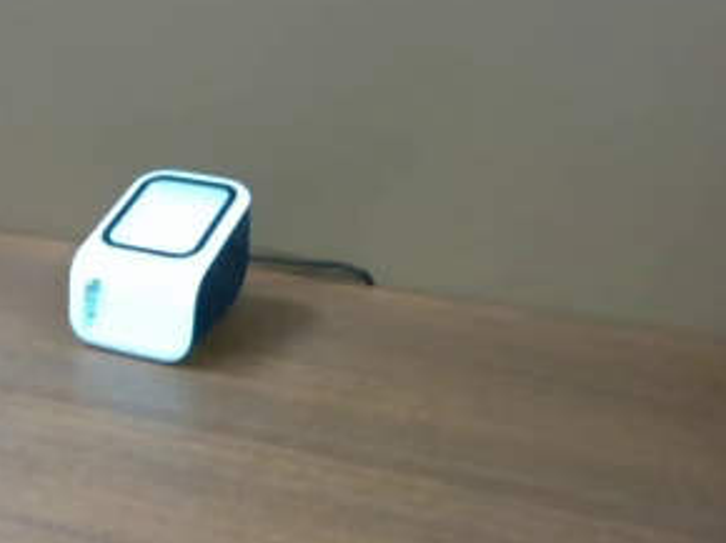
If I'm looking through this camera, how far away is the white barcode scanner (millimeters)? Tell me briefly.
504mm or so.

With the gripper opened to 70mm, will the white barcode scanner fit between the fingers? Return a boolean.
false

